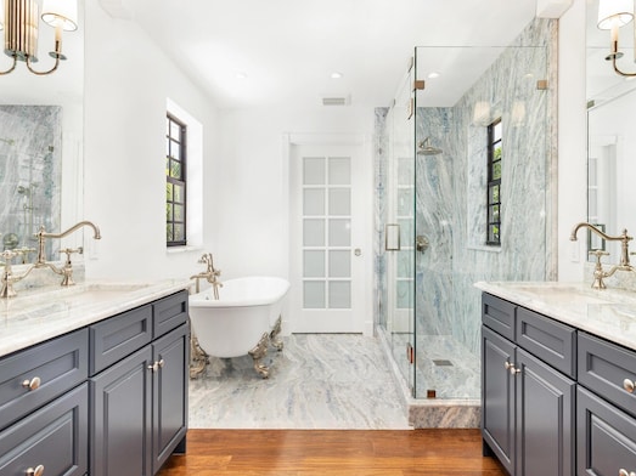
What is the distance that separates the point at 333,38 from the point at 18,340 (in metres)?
2.64

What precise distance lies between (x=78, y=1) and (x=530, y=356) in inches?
105

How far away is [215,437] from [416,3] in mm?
2759

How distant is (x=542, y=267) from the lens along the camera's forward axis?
8.07 feet

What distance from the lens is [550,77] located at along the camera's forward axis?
243 cm

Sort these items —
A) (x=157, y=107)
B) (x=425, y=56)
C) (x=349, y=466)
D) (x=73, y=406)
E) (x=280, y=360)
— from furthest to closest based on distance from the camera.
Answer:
(x=280, y=360), (x=157, y=107), (x=425, y=56), (x=349, y=466), (x=73, y=406)

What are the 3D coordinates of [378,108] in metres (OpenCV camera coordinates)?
(0.65, -1.38, 4.41)

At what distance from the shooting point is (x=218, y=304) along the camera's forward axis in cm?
290

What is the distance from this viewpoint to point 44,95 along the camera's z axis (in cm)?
188

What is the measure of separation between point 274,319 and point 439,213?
6.05 feet

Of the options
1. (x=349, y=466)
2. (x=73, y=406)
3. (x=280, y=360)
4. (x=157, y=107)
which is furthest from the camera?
(x=280, y=360)

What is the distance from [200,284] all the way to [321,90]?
7.20ft

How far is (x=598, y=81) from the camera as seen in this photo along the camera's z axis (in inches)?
79.1

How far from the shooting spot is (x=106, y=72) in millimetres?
2384

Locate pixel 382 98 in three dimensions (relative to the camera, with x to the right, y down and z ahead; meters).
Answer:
(0.65, -1.40, 4.15)

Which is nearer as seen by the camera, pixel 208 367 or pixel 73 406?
pixel 73 406

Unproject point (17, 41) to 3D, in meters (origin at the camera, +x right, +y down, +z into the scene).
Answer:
(-1.20, -0.79, 1.68)

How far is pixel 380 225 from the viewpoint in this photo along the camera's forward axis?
4399mm

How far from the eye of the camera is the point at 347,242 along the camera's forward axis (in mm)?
4662

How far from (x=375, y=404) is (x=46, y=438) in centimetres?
199

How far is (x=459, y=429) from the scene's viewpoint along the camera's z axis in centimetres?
237

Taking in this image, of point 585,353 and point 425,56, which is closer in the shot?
point 585,353

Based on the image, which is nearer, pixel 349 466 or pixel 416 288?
pixel 349 466
